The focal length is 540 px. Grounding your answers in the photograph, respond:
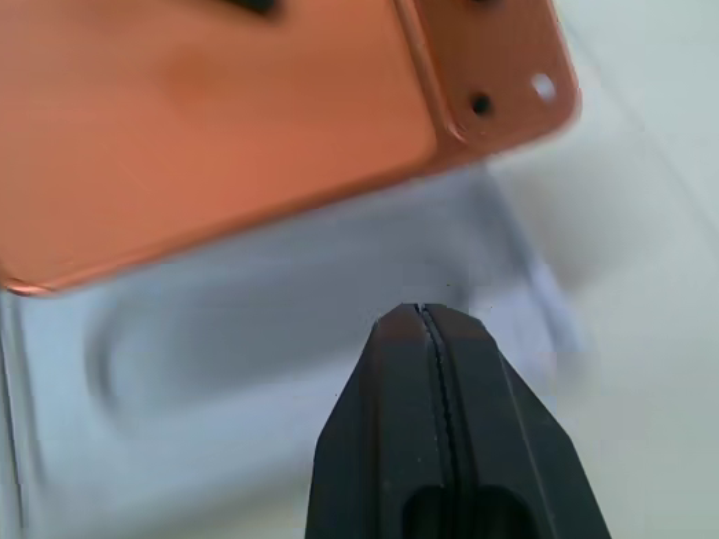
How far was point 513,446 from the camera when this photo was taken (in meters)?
0.061

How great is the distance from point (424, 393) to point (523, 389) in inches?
0.52

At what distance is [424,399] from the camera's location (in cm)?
6.7

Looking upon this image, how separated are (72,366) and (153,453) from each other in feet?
0.137

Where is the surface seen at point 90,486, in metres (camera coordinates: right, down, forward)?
(-0.083, 0.067, 0.166)

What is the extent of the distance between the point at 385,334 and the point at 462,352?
12 mm

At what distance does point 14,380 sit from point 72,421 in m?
0.025

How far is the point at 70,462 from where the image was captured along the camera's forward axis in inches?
6.65

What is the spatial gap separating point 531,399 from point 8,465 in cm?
16.9

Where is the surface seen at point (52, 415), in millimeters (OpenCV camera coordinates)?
(-99, 47, 175)

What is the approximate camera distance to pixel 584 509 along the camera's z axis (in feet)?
0.185

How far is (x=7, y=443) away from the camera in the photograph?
0.169 meters

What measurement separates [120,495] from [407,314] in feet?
0.424

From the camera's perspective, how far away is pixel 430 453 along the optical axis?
60 mm

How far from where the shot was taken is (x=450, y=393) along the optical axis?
0.068 meters

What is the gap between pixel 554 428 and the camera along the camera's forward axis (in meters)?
0.065

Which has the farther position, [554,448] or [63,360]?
[63,360]

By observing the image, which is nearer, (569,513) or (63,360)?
(569,513)

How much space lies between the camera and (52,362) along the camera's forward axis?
7.21 inches

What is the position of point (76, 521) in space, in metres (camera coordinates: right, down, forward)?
(-0.085, 0.076, 0.161)
